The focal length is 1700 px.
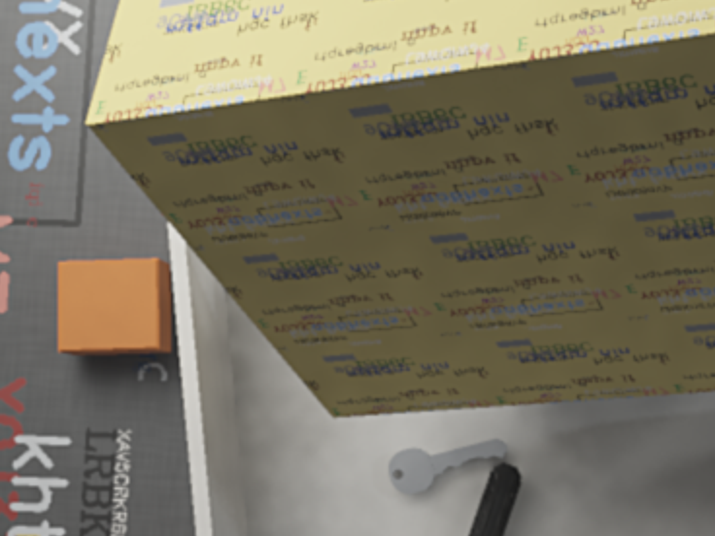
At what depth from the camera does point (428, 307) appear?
0.546m

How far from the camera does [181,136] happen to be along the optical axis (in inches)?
19.08

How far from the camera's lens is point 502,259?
515 millimetres

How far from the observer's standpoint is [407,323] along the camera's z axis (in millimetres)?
556
